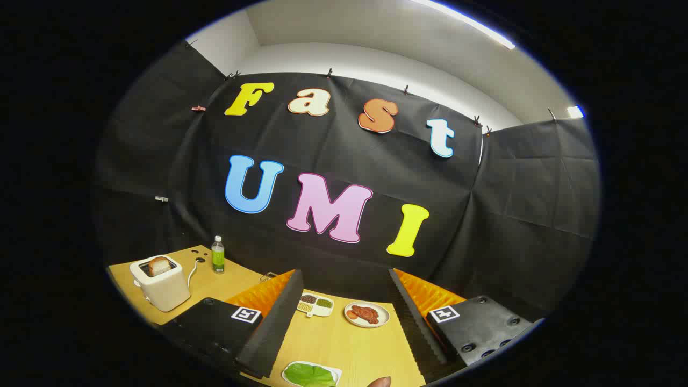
> How far from the camera would you say the surface at x=306, y=302 is?
[1] 60.7 cm
[2] 124.1 cm
[3] 29.7 cm
[1] 60.7 cm
> How far from the camera would you say the square black-and-white marker seen at x=245, y=314 is?
[1] 2.9 cm
[2] 5.8 cm
[2] 5.8 cm
> How far from the camera would you say the surface at x=281, y=169 is?
[1] 212.5 cm
[2] 129.9 cm
[3] 79.4 cm
[3] 79.4 cm
> How far from the camera would you say the surface at x=235, y=244 is?
[1] 78.3 cm
[2] 137.2 cm
[3] 240.6 cm
[1] 78.3 cm
